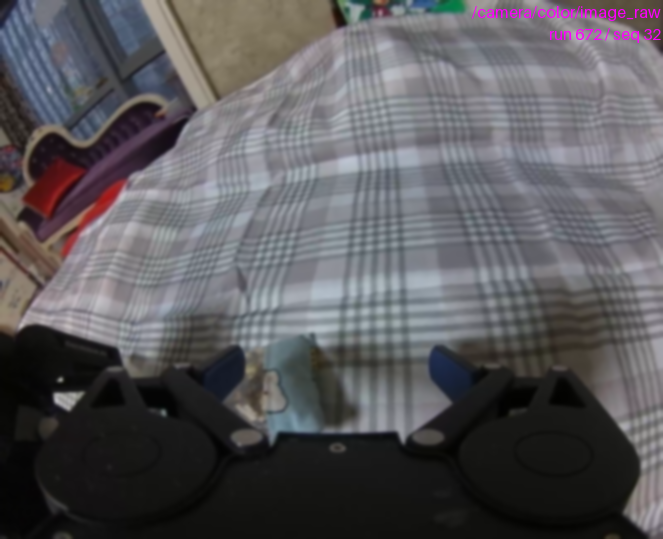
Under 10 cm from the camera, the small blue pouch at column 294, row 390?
No
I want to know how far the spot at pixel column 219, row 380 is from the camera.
10.1 cm
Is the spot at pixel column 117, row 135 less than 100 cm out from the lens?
No
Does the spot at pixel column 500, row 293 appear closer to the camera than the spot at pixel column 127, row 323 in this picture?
Yes
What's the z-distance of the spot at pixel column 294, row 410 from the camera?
14.6 cm
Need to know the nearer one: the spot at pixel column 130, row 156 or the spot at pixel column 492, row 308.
The spot at pixel column 492, row 308
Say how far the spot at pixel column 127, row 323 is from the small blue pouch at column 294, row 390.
26.9 cm
